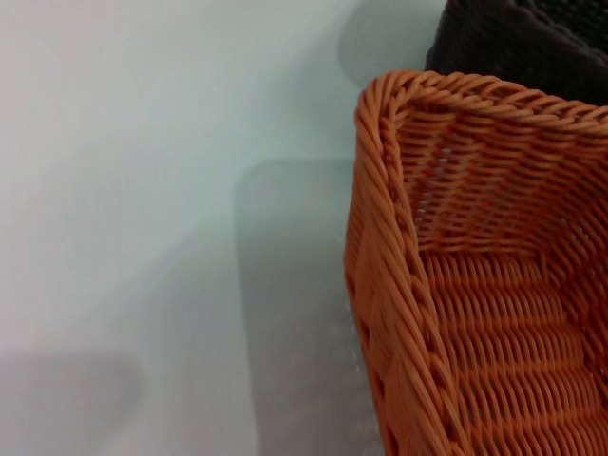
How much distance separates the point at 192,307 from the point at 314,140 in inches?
5.13

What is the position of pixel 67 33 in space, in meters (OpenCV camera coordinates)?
(-0.130, -0.112, 0.331)

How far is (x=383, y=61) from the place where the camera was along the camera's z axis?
397 millimetres

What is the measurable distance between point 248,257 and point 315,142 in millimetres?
92

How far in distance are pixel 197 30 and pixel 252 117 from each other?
7.2 cm

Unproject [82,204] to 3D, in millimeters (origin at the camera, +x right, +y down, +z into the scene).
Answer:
(-104, -12, 280)

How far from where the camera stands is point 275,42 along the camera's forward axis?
37.6cm

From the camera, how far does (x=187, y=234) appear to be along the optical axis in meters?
0.287

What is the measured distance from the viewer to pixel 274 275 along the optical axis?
28.9 cm

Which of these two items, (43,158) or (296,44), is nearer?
(43,158)

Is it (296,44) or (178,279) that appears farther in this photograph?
(296,44)

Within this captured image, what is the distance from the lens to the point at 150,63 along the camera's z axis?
1.107 feet

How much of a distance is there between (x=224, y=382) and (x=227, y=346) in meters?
0.017

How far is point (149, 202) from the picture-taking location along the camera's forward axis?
290 mm

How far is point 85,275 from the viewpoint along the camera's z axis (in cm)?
26.3

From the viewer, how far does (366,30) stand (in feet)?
1.340

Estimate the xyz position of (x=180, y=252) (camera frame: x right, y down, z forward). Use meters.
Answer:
(-0.057, 0.011, 0.281)

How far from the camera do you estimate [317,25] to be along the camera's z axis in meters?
0.397

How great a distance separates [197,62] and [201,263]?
0.136 m

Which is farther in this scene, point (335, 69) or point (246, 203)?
point (335, 69)

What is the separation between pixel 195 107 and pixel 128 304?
12.5 cm
